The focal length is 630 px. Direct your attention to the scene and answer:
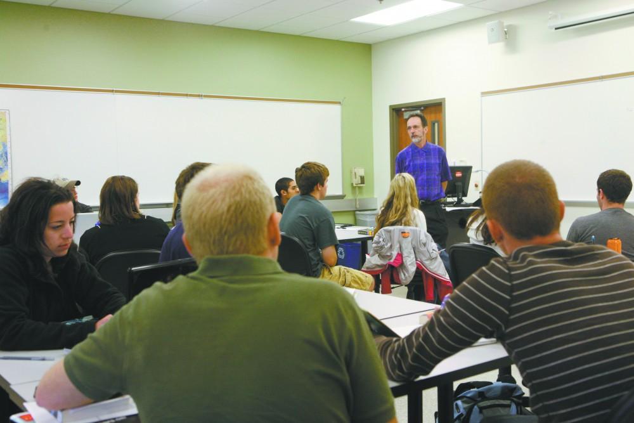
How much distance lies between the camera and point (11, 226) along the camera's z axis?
2.05 m

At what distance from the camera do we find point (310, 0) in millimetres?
6207

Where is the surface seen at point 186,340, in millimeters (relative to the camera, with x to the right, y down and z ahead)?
(-217, 215, 1043)

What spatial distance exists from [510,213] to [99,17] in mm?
6011

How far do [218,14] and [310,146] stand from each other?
6.76 feet

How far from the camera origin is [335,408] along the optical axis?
41.5 inches

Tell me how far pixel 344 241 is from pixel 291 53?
3.35 metres

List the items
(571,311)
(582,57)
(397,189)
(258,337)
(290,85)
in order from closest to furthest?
(258,337) < (571,311) < (397,189) < (582,57) < (290,85)

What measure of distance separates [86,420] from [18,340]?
68 cm

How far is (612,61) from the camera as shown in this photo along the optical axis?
235 inches

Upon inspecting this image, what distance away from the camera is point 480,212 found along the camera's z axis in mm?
2855

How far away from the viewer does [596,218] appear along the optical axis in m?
3.53

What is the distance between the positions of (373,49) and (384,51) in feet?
0.72

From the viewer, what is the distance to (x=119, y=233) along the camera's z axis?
336 centimetres

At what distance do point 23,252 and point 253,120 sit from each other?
18.3ft

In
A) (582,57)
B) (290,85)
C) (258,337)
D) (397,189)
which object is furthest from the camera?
(290,85)

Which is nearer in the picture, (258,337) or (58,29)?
(258,337)

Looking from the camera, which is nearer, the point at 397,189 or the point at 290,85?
the point at 397,189

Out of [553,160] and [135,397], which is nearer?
[135,397]

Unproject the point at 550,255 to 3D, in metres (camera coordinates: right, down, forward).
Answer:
(0.51, 0.09, 1.36)

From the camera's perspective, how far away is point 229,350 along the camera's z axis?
1.02m

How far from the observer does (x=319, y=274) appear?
3.81 metres

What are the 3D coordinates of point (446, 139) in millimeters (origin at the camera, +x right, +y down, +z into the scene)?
(1562, -871, 7547)
